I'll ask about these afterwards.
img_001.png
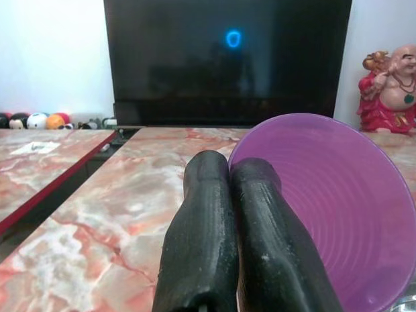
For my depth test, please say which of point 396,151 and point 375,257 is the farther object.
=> Point 396,151.
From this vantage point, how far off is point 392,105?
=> Approximately 118.8 cm.
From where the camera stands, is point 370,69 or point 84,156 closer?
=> Point 84,156.
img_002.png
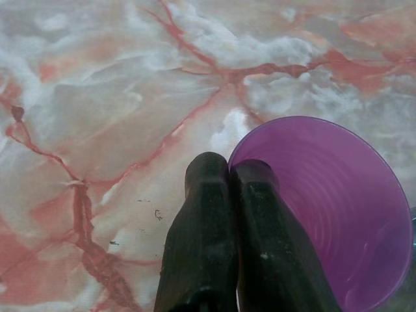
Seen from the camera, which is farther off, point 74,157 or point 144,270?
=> Point 74,157.
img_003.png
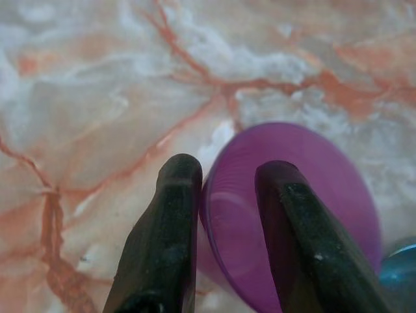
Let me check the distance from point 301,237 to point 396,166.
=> Approximately 22.3 cm.
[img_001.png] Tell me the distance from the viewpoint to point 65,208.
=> Approximately 44.4 cm.
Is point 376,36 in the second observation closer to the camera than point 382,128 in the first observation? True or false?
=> True.
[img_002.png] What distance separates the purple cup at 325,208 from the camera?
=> Approximately 13.4 cm.
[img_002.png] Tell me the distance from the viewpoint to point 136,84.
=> Approximately 22.3 cm.
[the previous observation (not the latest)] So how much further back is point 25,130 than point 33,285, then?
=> Approximately 4.2 cm.
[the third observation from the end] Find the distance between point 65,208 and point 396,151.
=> Approximately 80.5 cm.
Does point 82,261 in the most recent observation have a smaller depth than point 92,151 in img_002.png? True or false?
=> True.
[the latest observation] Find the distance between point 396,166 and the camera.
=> Approximately 23.0 cm.
